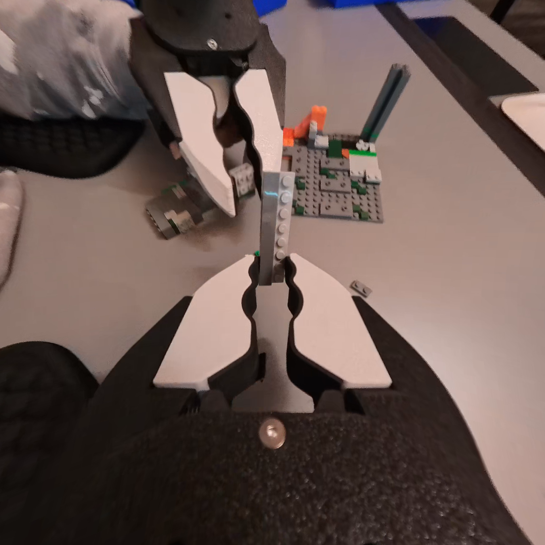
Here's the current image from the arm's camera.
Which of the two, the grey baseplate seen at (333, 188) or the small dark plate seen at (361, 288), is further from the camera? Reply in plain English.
The grey baseplate, by depth.

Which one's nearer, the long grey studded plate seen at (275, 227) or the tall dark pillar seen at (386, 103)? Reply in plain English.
The nearer one is the long grey studded plate.

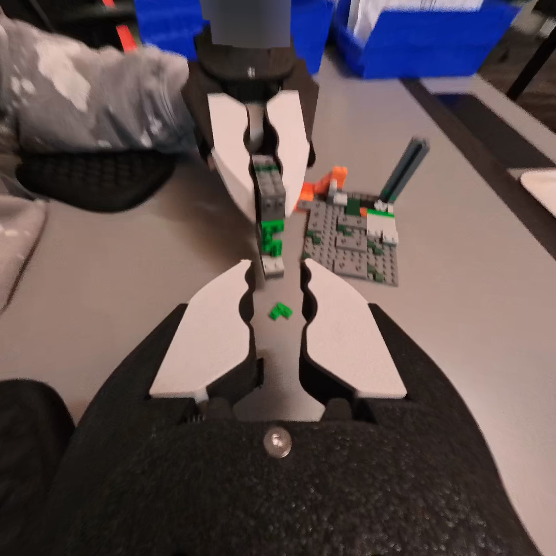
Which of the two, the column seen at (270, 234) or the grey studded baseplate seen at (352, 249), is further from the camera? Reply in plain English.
The grey studded baseplate, by depth.

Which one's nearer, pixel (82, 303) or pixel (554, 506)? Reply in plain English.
The nearer one is pixel (554, 506).

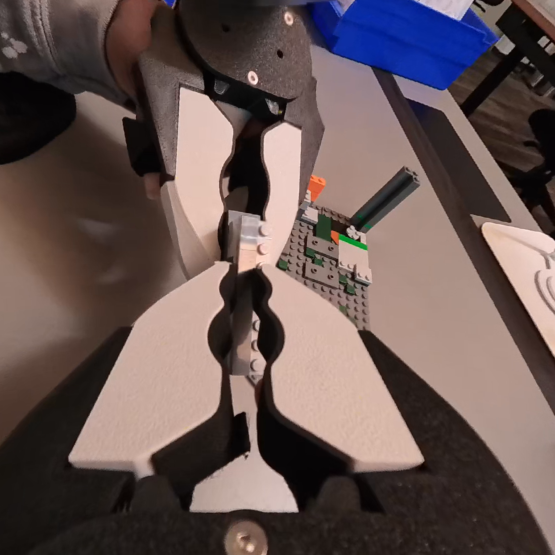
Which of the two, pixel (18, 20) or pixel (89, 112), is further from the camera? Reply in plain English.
Pixel (89, 112), by depth.

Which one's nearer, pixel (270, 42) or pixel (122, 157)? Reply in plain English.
The nearer one is pixel (270, 42).

